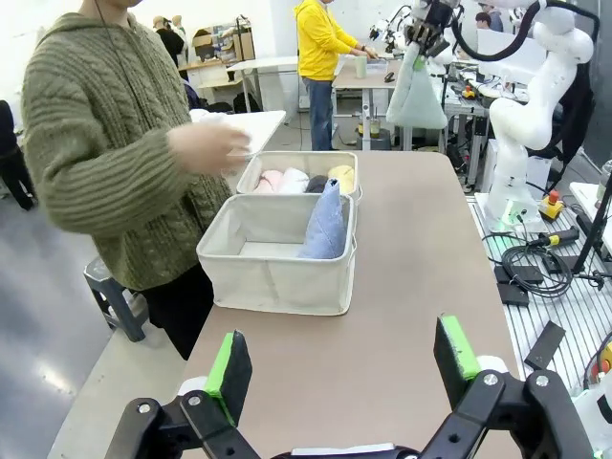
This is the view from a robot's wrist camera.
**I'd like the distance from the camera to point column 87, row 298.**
Around 78.1 inches.

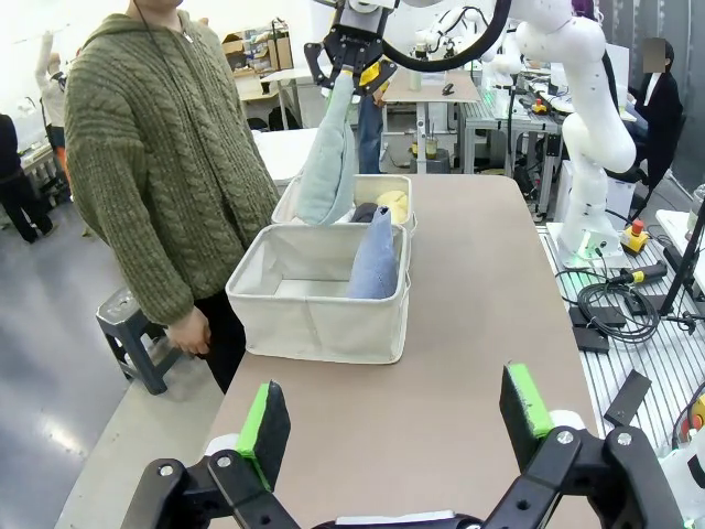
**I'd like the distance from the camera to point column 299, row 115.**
Around 167.3 inches.

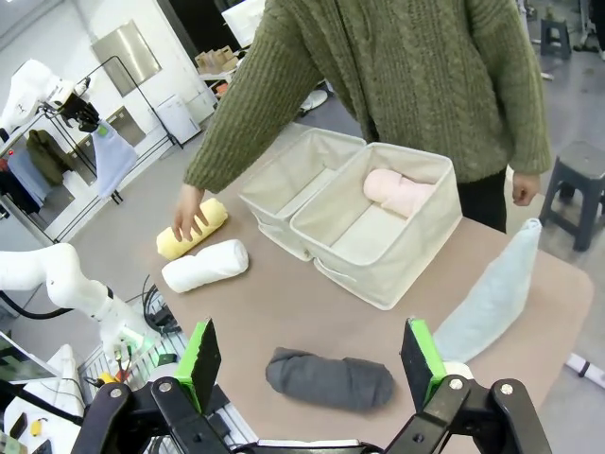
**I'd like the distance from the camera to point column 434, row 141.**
Around 24.7 inches.

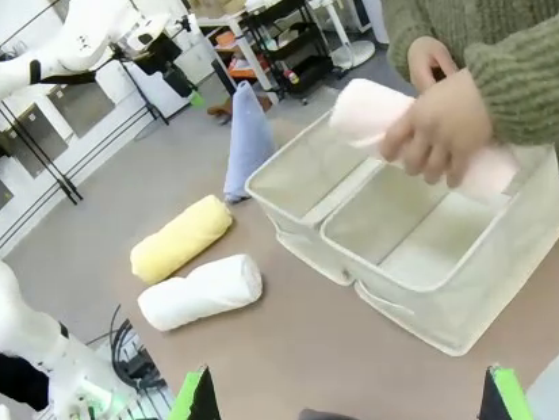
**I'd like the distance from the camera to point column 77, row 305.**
Around 113.7 inches.

